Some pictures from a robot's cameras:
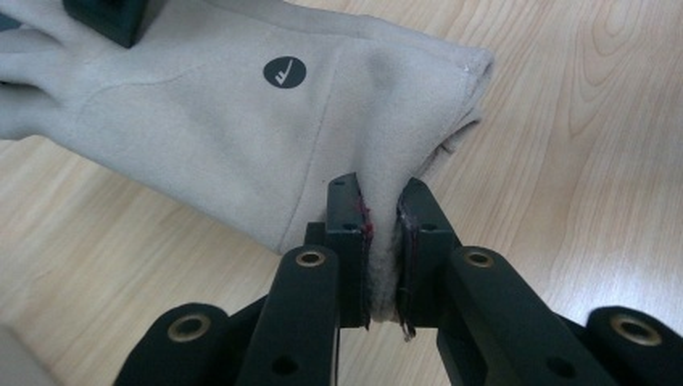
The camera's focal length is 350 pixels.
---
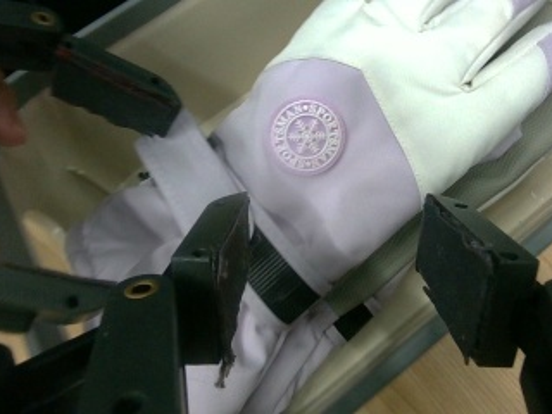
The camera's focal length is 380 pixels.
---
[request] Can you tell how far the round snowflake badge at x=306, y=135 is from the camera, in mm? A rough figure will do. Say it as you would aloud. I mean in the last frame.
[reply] one hundred forty-one millimetres
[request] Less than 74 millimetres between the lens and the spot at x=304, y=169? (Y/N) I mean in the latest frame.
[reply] N
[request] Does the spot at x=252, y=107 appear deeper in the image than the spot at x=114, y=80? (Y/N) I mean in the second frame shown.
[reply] Y
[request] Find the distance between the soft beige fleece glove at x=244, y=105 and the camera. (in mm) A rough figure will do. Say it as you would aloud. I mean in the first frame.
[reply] one hundred thirty-three millimetres
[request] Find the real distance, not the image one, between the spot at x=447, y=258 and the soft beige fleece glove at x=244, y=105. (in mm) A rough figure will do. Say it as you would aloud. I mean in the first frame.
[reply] ninety-six millimetres
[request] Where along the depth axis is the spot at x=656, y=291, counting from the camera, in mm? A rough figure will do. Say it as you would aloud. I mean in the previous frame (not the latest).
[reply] one hundred sixty-five millimetres
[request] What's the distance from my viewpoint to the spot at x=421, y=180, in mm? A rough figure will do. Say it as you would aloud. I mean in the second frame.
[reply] one hundred thirty millimetres
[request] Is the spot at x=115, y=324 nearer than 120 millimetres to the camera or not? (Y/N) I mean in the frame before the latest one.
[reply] N
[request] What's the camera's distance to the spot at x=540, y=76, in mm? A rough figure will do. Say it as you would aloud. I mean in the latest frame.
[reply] one hundred thirty-three millimetres
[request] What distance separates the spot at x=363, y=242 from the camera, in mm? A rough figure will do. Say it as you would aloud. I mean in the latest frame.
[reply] one hundred thirty millimetres
